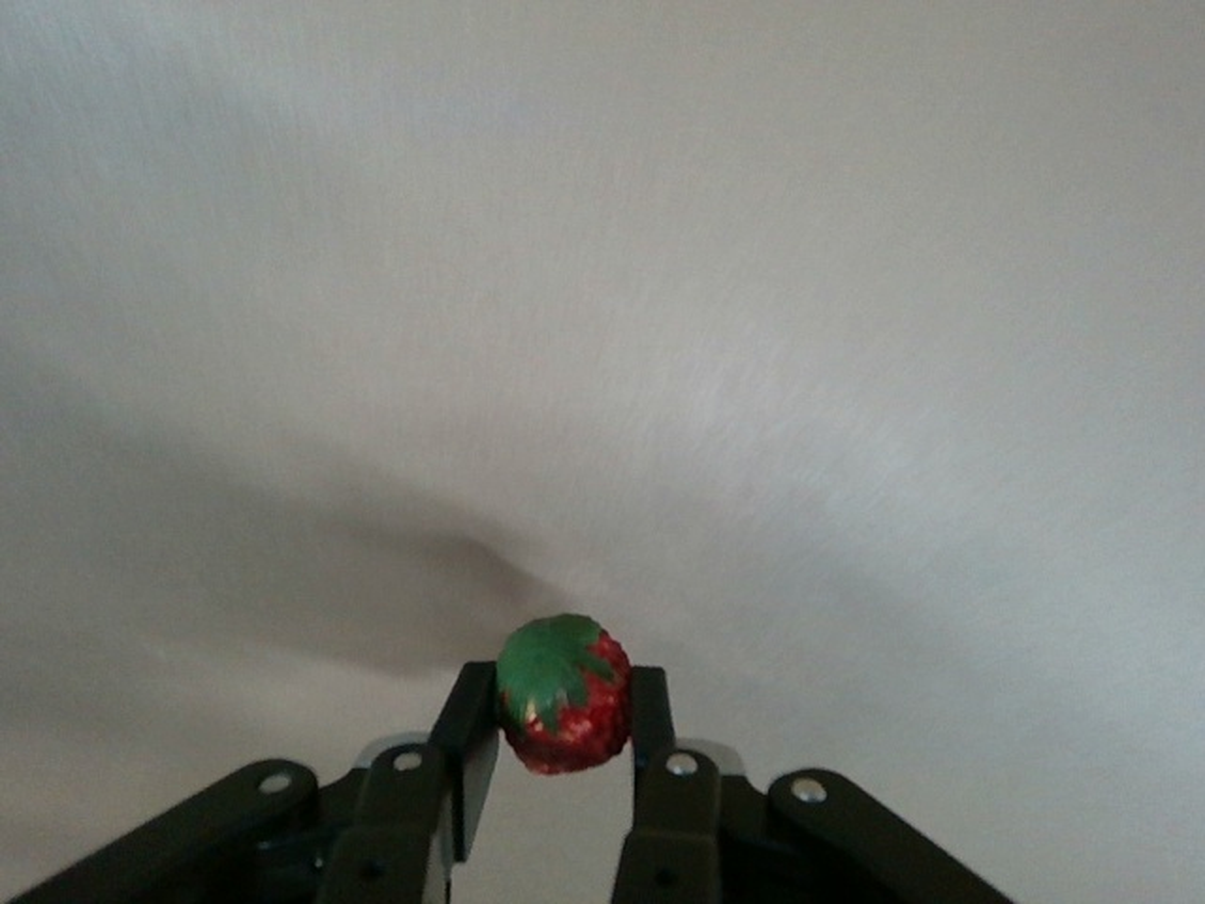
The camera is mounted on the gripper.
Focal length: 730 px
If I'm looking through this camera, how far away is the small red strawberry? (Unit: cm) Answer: 13.6
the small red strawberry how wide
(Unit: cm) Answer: 2.6
